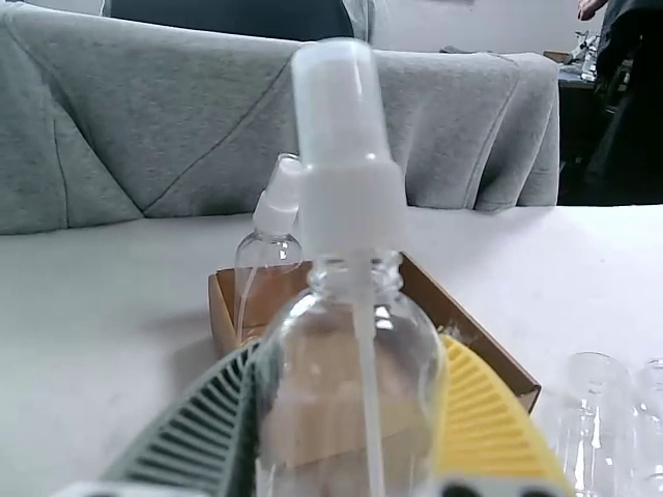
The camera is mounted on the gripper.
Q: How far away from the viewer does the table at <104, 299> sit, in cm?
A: 37 cm
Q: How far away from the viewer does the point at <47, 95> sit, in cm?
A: 34 cm
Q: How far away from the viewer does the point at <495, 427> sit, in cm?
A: 9 cm
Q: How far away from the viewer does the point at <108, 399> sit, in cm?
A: 29 cm
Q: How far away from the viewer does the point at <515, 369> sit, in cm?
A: 28 cm
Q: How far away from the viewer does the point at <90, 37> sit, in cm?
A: 33 cm
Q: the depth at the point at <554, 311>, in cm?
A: 39 cm
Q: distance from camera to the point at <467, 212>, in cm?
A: 54 cm
